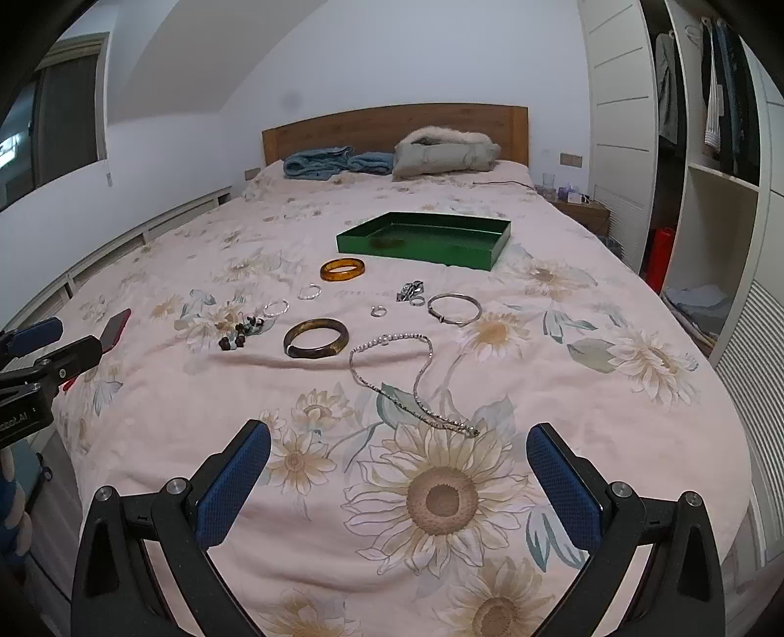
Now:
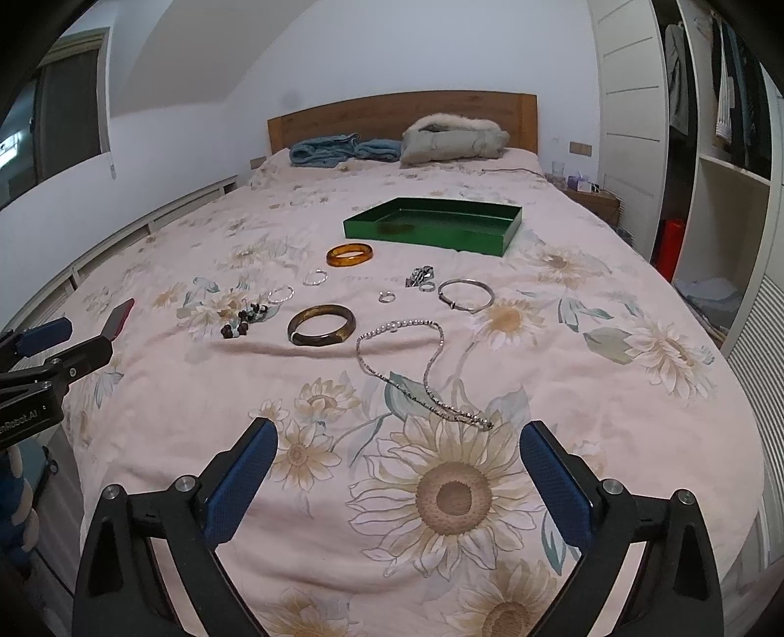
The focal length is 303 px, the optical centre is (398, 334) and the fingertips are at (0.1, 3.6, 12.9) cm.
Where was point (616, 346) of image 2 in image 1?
[599, 356]
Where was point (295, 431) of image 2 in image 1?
[292, 439]
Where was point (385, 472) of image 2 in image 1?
[377, 476]
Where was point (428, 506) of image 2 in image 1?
[418, 508]
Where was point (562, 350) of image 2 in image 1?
[546, 361]
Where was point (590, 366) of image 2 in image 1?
[574, 375]
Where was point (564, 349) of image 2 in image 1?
[549, 360]
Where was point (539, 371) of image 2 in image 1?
[524, 381]
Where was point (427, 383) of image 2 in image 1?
[417, 393]
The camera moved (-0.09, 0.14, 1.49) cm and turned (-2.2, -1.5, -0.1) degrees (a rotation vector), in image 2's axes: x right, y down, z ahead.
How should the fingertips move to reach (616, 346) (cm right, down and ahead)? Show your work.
Same point in image 1: (599, 356)
Lens distortion: too large to triangulate
Estimated depth ~ 24.6 cm
Right of the camera ~ 21.7 cm
Down from the camera ~ 1.2 cm
Offset = (right, down, depth) - fingertips = (21.7, 1.2, 24.6) - (0.1, 3.6, 12.9) = (21.6, -2.4, 11.7) cm
Between the fingers? no
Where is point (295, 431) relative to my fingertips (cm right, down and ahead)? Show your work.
Same point in image 1: (292, 439)
Lens distortion: small
Corrected for the turn = (292, 439) rotated by (2.2, 1.5, 0.1) degrees = (302, 425)
Disparity in x = 302 - 295 = 7 px, too small to triangulate
Estimated depth ~ 22.0 cm
Right of the camera ~ -8.1 cm
Down from the camera ~ 7.7 cm
Offset = (right, down, depth) - fingertips = (-8.1, 7.7, 22.0) - (0.1, 3.6, 12.9) = (-8.2, 4.1, 9.1) cm
Between the fingers? no
